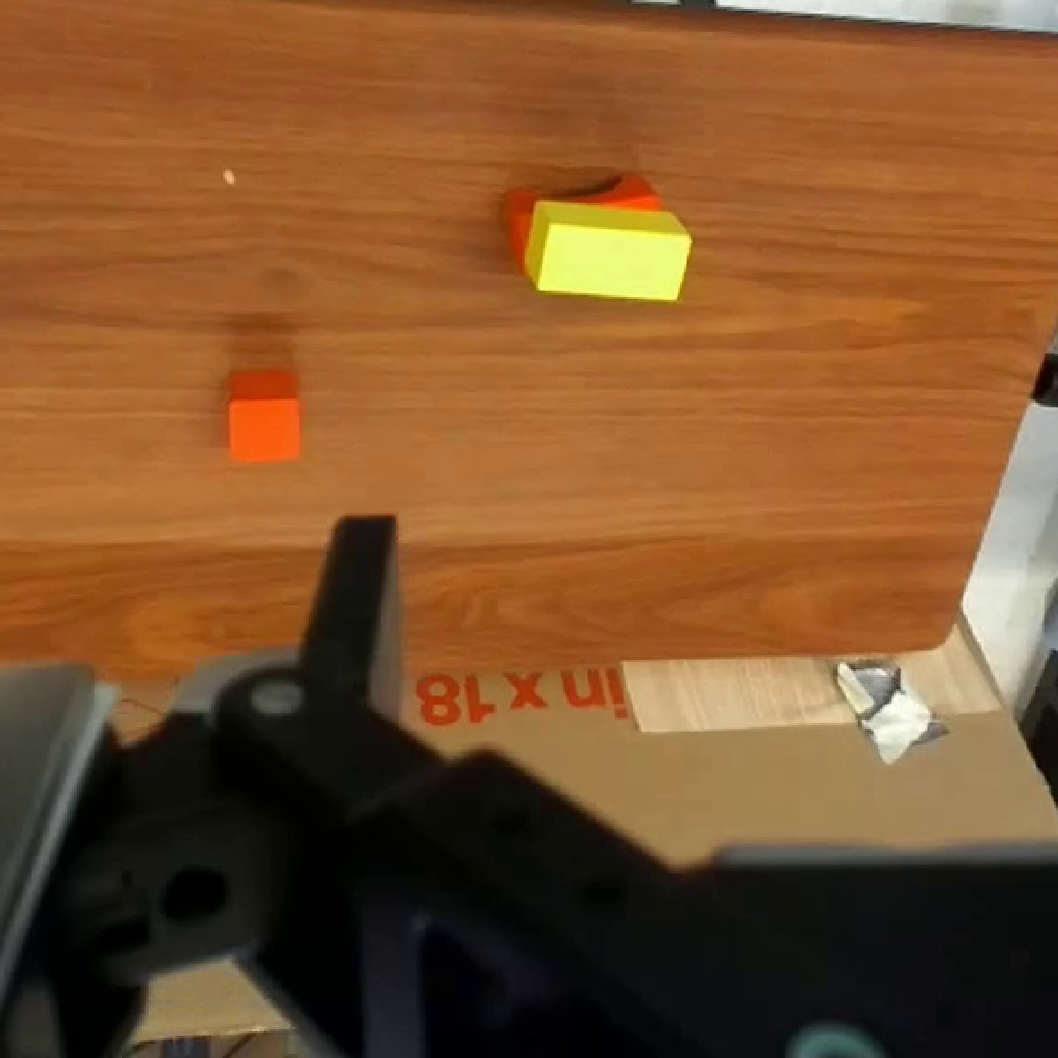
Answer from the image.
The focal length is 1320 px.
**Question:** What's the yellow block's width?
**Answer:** ~0.037 m.

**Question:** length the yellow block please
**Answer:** ~0.067 m.

